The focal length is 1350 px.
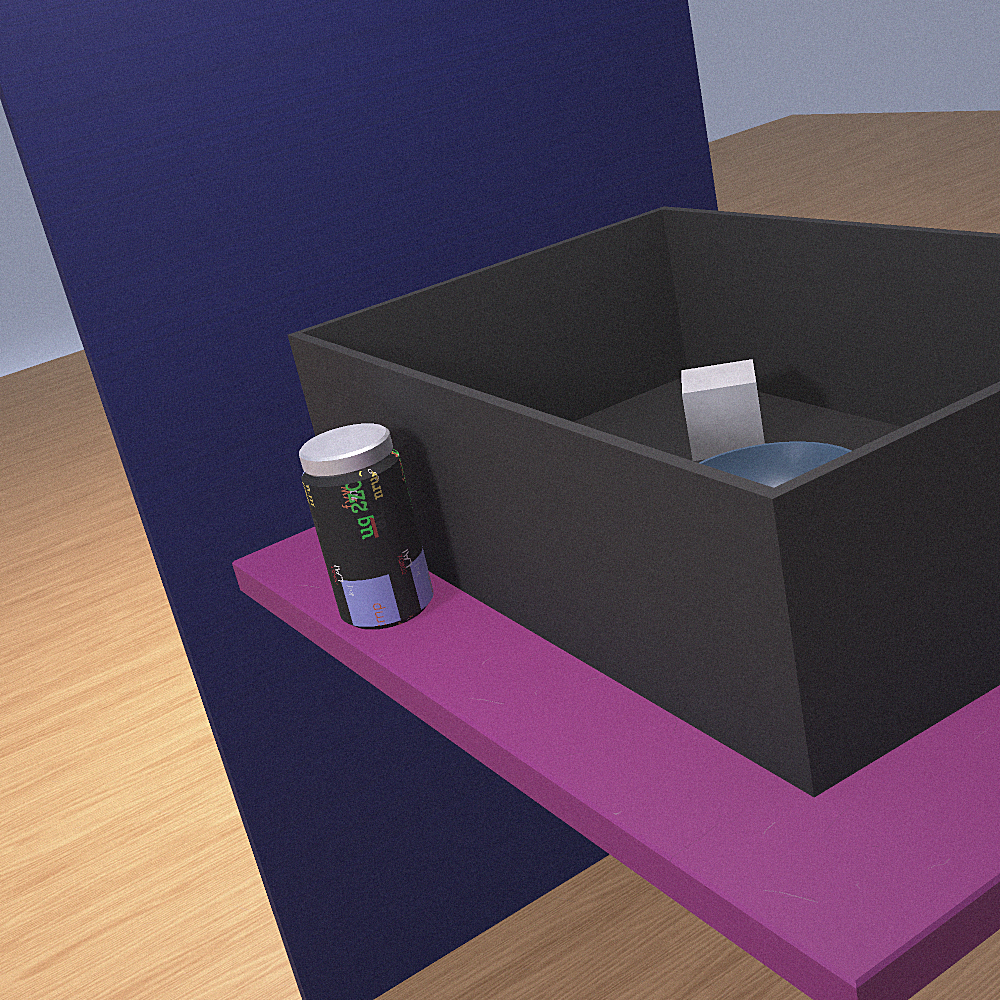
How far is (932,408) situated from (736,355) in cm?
23.7

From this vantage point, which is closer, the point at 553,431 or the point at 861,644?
the point at 861,644

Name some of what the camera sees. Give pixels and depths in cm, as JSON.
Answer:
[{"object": "jar", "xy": [366, 526], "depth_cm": 93.9}]

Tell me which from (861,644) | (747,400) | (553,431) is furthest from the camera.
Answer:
(747,400)

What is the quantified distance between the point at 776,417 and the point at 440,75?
20.10 inches

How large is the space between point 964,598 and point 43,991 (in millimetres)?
1436

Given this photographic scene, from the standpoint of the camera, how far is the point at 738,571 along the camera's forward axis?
26.77 inches

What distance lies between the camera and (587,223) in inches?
59.91

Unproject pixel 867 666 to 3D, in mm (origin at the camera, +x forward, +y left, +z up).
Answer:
(694, -189, -85)

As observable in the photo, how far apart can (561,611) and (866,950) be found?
13.03 inches

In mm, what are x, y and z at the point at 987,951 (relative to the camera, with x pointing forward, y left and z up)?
(1472, -531, -491)

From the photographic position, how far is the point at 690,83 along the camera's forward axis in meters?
1.556

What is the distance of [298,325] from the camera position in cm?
136.0

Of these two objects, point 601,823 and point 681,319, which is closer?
point 601,823

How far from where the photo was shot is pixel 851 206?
4786mm

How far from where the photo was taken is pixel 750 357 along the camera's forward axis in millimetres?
1252

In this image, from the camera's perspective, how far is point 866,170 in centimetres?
528.7

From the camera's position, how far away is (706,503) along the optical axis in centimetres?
68.2
